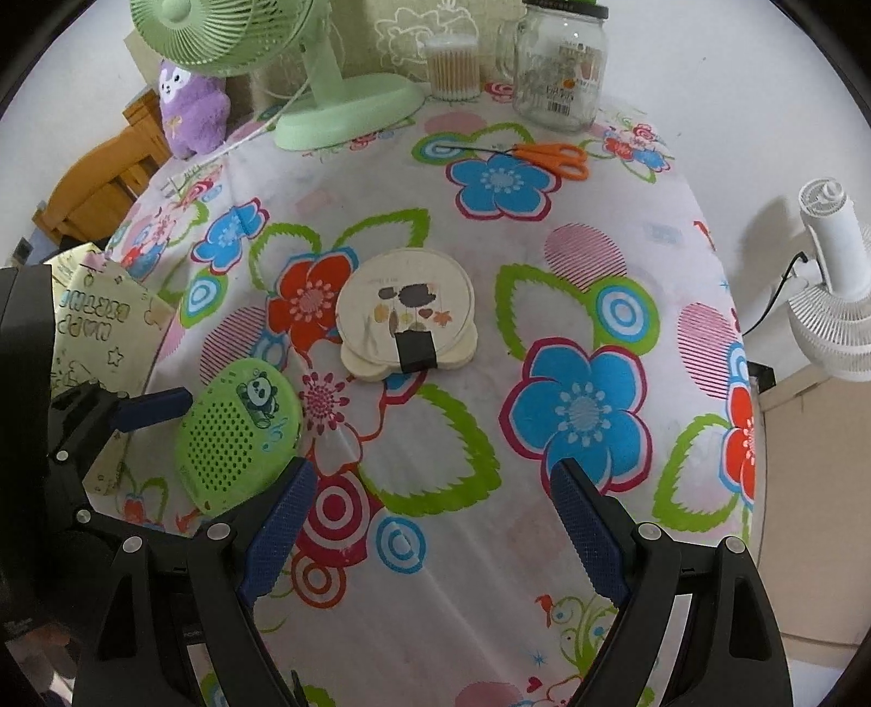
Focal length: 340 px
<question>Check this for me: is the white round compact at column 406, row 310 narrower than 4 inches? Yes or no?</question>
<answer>yes</answer>
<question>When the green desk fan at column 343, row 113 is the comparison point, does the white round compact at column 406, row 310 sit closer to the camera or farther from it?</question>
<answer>closer</answer>
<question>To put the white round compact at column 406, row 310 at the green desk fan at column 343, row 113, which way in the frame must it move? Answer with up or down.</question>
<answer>up</answer>
